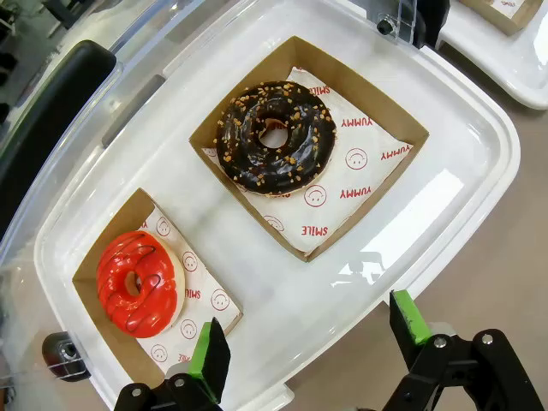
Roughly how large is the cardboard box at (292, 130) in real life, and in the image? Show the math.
Actual span ~ 14.5 cm
Edges: (240, 82), (373, 205)
Span in the image = sqrt((373 - 240)**2 + (205 - 82)**2) = 181 px
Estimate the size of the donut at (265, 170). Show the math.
Actual span ~ 9.1 cm
Edges: (220, 161), (329, 114)
Span in the image = sqrt((329 - 220)**2 + (161 - 114)**2) = 119 px
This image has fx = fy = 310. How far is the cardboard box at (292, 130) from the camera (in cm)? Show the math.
Depth = focal length * actual span / span in the image = 310 * 14.5 / 181 = 24.8 cm
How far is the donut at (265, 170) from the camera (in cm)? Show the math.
Depth = focal length * actual span / span in the image = 310 * 9.1 / 119 = 23.7 cm
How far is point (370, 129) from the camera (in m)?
0.24
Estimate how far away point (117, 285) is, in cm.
24.0
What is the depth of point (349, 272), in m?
0.23
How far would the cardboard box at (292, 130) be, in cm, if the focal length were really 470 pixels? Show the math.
Depth = focal length * actual span / span in the image = 470 * 14.5 / 181 = 37.7 cm
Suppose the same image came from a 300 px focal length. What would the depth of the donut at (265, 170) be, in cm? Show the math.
Depth = focal length * actual span / span in the image = 300 * 9.1 / 119 = 22.9 cm
